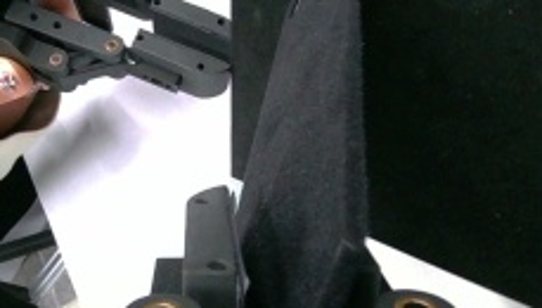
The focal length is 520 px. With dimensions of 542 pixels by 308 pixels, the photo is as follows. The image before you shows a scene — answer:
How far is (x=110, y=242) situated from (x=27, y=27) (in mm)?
119

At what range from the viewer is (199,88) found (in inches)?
10.17

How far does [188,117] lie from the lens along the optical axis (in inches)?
10.94

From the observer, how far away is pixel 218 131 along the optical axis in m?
0.261

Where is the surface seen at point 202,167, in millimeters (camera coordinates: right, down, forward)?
(-35, 7, 257)

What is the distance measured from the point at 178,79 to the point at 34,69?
68 mm

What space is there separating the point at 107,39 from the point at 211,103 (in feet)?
0.207

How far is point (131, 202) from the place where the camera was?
275mm

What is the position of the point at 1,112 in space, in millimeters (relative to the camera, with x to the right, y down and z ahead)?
(-157, -24, 286)

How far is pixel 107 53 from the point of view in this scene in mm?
235

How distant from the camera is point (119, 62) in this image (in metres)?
0.241

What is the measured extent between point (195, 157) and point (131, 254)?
0.061 meters

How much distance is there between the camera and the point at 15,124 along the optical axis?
0.985 ft

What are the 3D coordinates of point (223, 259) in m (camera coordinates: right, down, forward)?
(-0.007, 0.016, 0.079)

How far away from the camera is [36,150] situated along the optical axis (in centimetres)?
35.9

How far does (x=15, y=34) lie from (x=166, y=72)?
70 mm

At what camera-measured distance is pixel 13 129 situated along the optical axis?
0.985 feet
